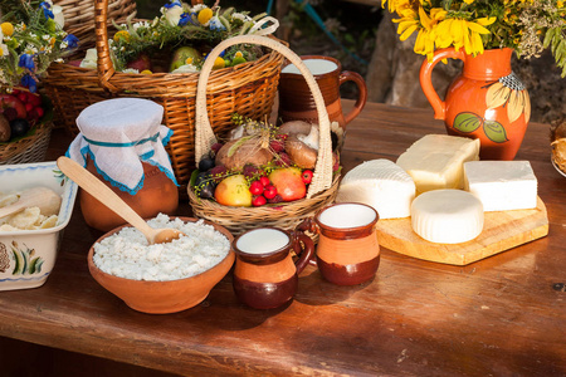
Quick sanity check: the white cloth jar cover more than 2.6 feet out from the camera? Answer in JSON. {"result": true}
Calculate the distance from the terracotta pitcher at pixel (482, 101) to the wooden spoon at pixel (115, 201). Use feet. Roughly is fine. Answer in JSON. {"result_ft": 2}
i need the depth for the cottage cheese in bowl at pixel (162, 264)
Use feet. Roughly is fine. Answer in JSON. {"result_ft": 4}
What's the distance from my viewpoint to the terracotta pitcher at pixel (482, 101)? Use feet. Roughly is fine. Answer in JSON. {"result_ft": 5}
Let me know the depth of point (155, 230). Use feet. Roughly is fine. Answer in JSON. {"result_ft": 4}
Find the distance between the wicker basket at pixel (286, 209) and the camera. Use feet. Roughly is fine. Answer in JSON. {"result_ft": 4}
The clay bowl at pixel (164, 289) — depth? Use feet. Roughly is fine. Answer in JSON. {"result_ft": 4}
